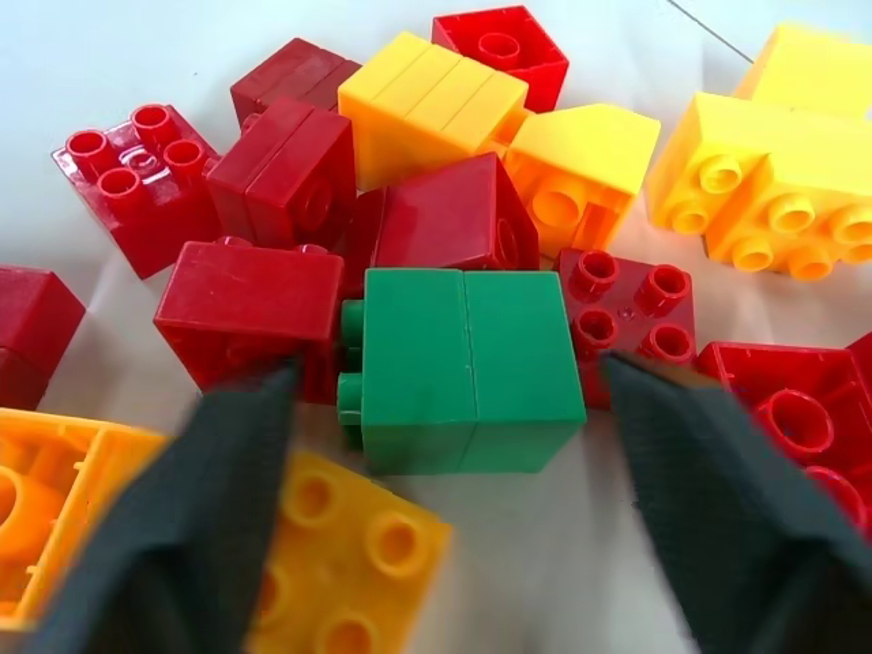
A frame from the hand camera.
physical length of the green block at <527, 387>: 3.8cm
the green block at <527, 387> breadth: 1.8cm
